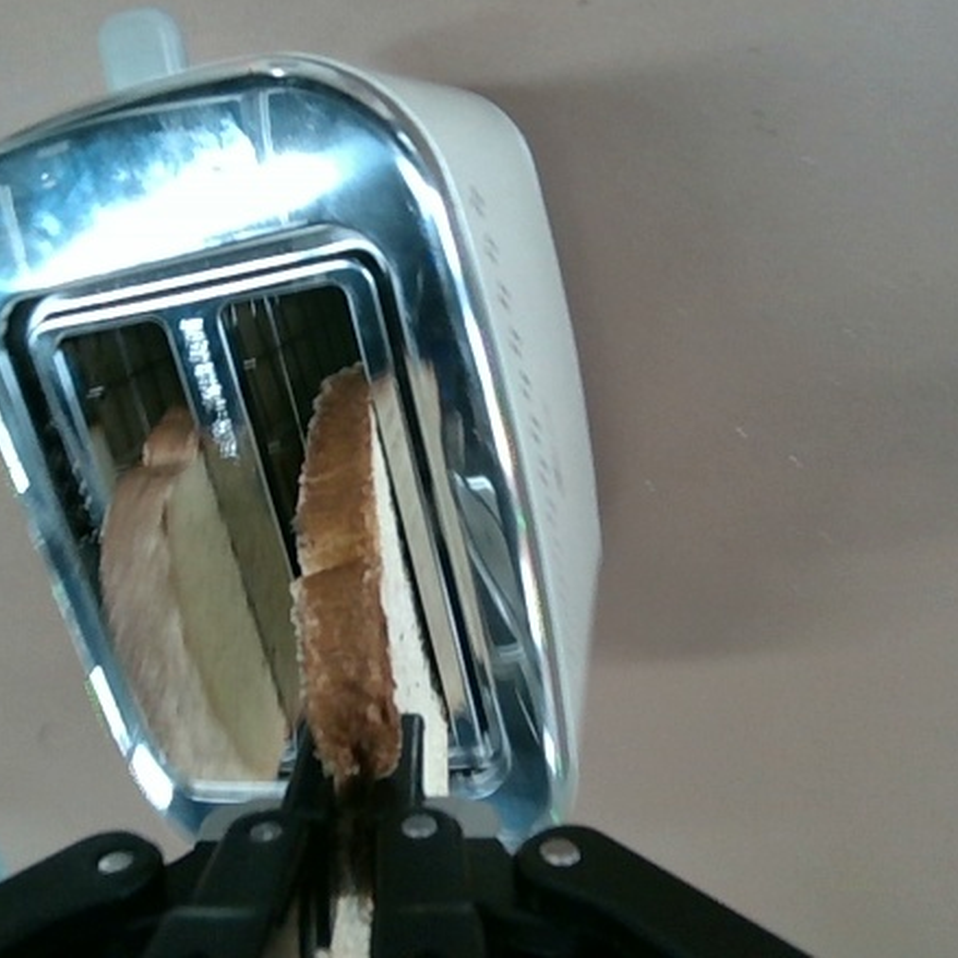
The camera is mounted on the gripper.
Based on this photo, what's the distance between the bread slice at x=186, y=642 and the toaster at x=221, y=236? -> ~10.0 centimeters.
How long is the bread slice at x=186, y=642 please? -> ~8.7 centimeters.
